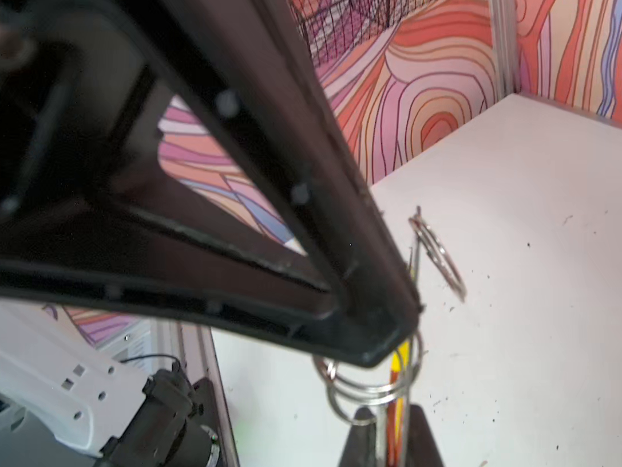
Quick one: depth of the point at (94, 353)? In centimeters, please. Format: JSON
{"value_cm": 36.0}

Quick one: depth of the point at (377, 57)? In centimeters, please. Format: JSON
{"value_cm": 65.7}

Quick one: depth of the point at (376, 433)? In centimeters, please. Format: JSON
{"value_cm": 8.4}

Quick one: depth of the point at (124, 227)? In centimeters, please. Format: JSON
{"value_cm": 7.7}

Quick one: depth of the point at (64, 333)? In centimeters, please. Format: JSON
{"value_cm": 34.2}

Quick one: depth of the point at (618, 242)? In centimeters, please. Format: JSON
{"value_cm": 42.0}

